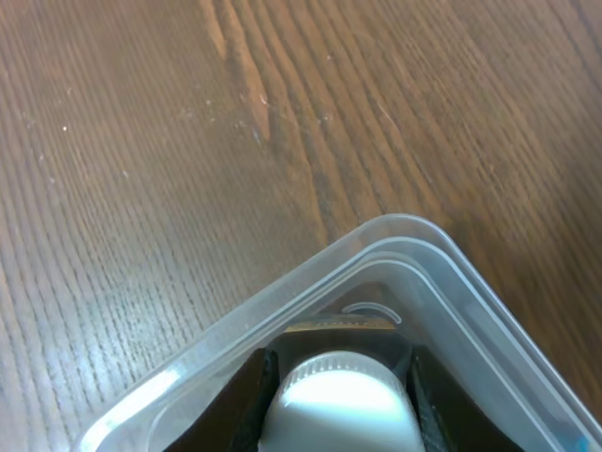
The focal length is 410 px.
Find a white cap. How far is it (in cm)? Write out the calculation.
Location: (340, 409)
Edges: (272, 401), (409, 401)
Apparent size = 409 − 272 = 137 px
True size ≈ 2.6 cm
Depth = focal length × true size ÷ apparent size = 410 × 2.6 ÷ 137 = 7.8 cm
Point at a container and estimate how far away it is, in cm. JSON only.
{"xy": [395, 274], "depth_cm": 22.5}
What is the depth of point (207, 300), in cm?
21.8
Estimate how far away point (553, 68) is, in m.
0.24
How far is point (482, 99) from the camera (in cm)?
24.1
